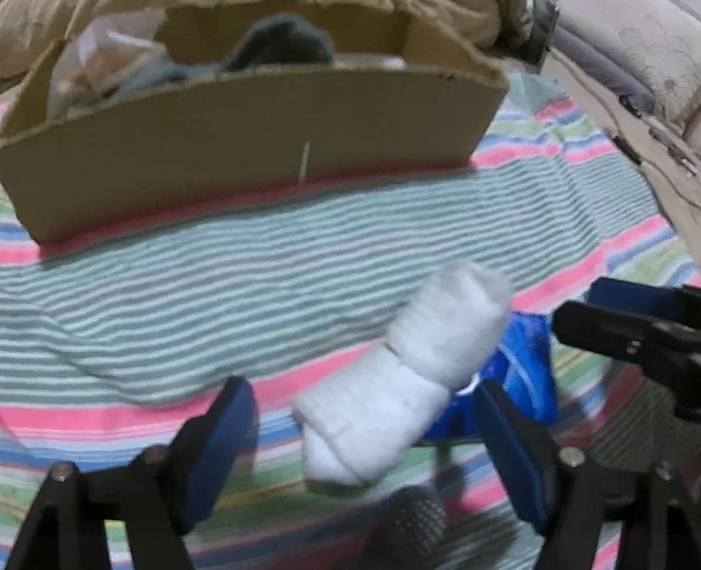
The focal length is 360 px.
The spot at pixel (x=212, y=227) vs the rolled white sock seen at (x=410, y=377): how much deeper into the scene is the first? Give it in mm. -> 44 mm farther.
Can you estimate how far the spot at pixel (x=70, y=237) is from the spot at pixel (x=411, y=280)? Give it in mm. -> Close to 166 mm.
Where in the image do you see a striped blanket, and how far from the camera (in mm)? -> (x=131, y=313), 121 mm
